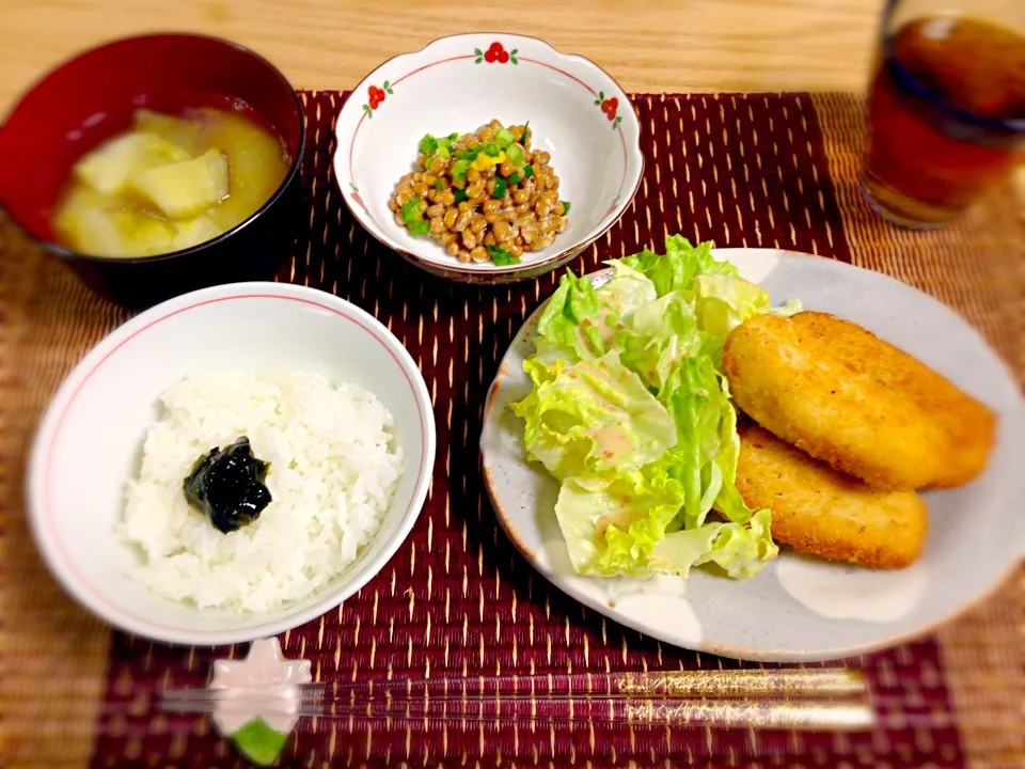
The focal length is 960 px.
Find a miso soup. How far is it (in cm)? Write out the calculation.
Pixel: (169, 183)
Opposite edges: (53, 223), (282, 146)
Size in pixels = sqrt((282 - 53)^2 + (223 - 146)^2) = 242 px
Physical size: about 8.9 cm
Distance = focal length * physical size / size in pixels = 960 * 8.9 / 242 = 35.3 cm
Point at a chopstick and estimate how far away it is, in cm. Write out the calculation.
Pixel: (574, 701)
Opposite edges: (158, 706), (863, 701)
Size in pixels = sqrt((863 - 158)^2 + (706 - 701)^2) = 705 px
Physical size: about 22.0 cm
Distance = focal length * physical size / size in pixels = 960 * 22.0 / 705 = 30.0 cm
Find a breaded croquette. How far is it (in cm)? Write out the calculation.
Pixel: (857, 402)
Opposite edges: (727, 342), (986, 461)
Size in pixels = sqrt((986 - 727)^2 + (461 - 342)^2) = 285 px
Physical size: about 9.5 cm
Distance = focal length * physical size / size in pixels = 960 * 9.5 / 285 = 32.0 cm
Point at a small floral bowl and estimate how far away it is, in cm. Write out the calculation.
Pixel: (473, 101)
Opposite edges: (336, 136), (637, 142)
Size in pixels = sqrt((637 - 336)^2 + (142 - 136)^2) = 301 px
Physical size: about 12.7 cm
Distance = focal length * physical size / size in pixels = 960 * 12.7 / 301 = 40.5 cm
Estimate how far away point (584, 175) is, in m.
0.411
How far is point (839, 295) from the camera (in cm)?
36.9
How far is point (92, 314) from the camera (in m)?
0.342
